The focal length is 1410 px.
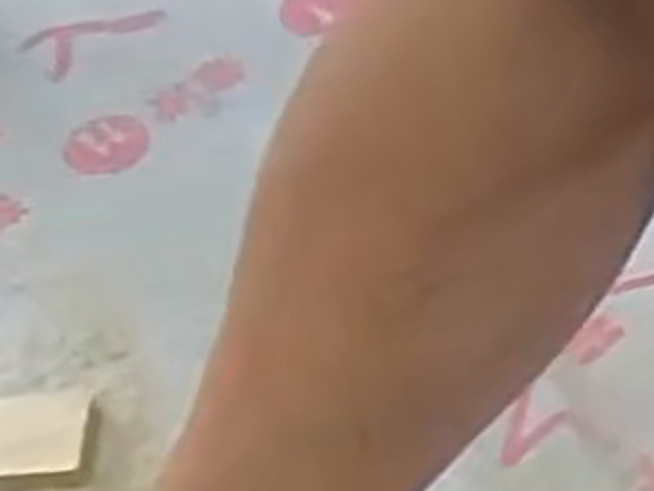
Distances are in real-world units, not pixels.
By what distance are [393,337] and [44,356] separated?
440 millimetres

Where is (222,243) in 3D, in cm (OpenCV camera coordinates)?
(-5.8, -0.1, 80.3)

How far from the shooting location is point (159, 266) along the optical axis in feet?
2.604

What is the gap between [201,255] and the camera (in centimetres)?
80.1

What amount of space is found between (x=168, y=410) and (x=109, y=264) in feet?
0.351

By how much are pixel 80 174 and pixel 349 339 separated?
0.539 m

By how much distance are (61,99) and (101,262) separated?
152 mm

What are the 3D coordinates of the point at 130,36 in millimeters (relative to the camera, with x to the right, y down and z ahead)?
(-125, -133, 935)

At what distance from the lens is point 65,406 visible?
714 mm

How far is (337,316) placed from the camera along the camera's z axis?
0.341 metres

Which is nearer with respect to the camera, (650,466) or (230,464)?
(230,464)

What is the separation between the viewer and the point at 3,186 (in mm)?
854

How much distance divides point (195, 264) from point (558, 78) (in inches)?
19.64

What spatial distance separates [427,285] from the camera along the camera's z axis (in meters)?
0.336

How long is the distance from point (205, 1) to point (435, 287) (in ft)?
2.138

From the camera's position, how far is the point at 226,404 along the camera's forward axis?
35.9 centimetres

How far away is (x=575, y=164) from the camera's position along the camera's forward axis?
323 millimetres

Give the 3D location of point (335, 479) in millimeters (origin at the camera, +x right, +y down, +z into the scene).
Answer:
(2, 63, 377)

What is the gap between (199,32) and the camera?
3.091 ft
